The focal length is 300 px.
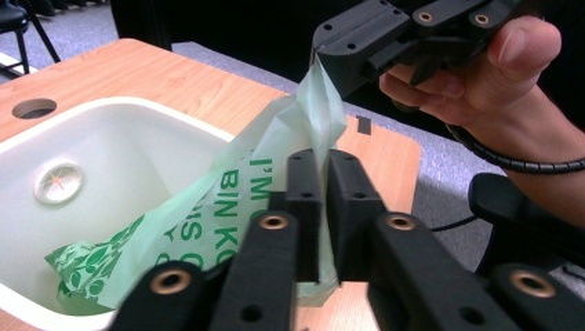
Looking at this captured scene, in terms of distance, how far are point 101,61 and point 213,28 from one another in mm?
1024

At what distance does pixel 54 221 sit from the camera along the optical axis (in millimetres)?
190

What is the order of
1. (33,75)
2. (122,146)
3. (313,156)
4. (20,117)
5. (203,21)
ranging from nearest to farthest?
(313,156)
(122,146)
(20,117)
(33,75)
(203,21)

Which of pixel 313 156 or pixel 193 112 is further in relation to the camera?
pixel 193 112

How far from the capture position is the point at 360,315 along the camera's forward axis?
27.3cm

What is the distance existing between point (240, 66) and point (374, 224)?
1.586 metres

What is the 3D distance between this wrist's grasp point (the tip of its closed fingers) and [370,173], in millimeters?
317

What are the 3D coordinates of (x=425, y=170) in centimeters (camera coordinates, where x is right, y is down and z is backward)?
(60.0, 2.3, -133.0)

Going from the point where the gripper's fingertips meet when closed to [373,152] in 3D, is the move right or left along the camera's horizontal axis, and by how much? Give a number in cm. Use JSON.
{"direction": "right", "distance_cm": 11.2}

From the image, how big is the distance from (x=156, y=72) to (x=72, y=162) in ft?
1.227

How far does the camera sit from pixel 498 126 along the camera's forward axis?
0.720ft

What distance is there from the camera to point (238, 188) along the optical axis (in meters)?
0.109

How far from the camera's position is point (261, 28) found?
1.306 meters

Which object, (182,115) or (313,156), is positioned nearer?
(313,156)

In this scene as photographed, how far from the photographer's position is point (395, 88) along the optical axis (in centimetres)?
20.6

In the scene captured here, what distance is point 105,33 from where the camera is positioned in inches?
70.89

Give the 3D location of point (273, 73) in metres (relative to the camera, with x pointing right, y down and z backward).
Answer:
(-0.089, -0.470, -1.535)

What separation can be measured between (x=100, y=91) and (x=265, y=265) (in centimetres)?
50.9

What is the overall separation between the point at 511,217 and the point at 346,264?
0.385 m

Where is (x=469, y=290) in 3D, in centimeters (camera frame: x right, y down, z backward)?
(2.8, 2.0, -4.7)

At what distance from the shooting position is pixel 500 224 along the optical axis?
37.1 centimetres

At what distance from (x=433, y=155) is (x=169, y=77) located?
1.269m

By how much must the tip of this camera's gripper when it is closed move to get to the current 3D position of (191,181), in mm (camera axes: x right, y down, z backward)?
(-86, 5, -111)

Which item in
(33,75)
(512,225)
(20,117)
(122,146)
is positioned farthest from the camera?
(33,75)

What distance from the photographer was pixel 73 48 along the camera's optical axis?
1.627m

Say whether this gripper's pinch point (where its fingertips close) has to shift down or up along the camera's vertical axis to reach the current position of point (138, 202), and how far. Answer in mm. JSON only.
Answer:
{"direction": "down", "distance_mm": 23}

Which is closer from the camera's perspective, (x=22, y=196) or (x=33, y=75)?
(x=22, y=196)
